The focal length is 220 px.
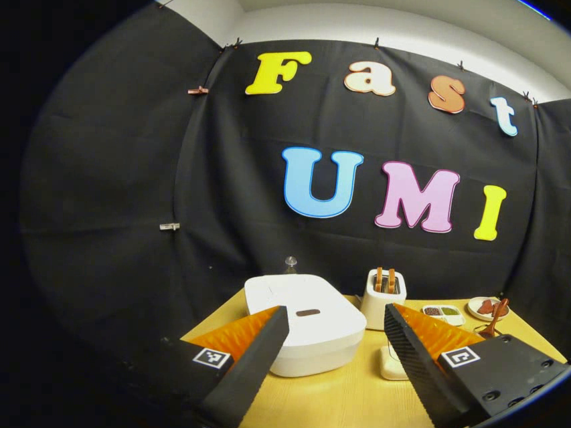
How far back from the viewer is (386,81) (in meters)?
0.690

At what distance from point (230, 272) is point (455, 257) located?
3.278 feet

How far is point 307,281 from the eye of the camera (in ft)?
1.878

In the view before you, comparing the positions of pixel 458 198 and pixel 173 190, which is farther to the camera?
pixel 173 190

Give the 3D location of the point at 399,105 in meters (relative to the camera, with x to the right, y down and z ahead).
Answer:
(0.454, -0.526, 0.697)

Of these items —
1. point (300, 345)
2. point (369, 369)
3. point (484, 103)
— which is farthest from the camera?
point (484, 103)

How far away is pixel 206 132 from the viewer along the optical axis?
89.0cm

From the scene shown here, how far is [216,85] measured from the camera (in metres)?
0.877

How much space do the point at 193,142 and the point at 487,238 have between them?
140.5cm

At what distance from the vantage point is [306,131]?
0.812 meters

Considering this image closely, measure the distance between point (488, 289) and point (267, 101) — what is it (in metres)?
1.432

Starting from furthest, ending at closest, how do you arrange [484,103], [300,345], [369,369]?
[484,103] > [369,369] > [300,345]

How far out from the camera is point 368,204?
0.781 m

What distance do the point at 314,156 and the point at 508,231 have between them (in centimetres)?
95.6

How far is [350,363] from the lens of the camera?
1.287 feet

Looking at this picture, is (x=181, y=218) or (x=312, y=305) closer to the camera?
(x=312, y=305)

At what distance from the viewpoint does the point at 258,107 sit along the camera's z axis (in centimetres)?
85.0

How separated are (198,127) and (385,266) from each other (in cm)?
108.9

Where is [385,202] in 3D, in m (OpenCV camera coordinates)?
(0.381, -0.048, 0.758)

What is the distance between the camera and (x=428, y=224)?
0.714 m

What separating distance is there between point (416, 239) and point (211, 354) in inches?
33.80

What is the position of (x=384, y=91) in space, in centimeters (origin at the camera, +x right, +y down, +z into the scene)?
(38.9, -60.4, 70.0)

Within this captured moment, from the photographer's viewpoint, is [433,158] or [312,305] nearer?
[312,305]
